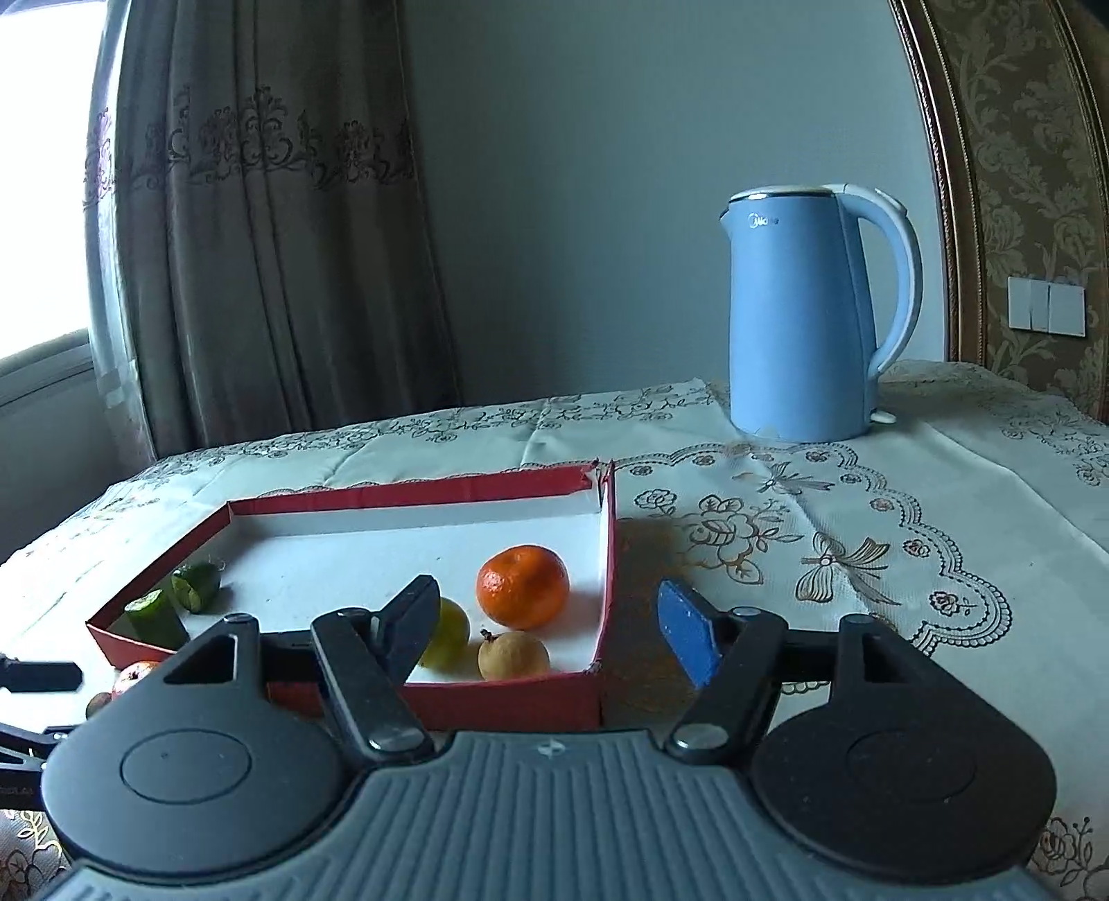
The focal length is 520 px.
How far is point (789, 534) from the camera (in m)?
0.285
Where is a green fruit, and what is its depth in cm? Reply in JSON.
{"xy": [448, 642], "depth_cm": 21.3}
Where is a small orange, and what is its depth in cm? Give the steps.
Location: (521, 583)
Edge pixels: (477, 596), (568, 578)
Size in the image = √((568 − 477)² + (596 − 578)²) = 93 px
Actual size ≈ 4.4 cm
Distance from the camera = focal length × actual size ÷ size in the image = 520 × 4.4 ÷ 93 = 24.6 cm
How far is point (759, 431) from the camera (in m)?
0.449
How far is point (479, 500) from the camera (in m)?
0.351
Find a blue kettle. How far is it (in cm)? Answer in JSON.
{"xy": [810, 361], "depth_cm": 40.1}
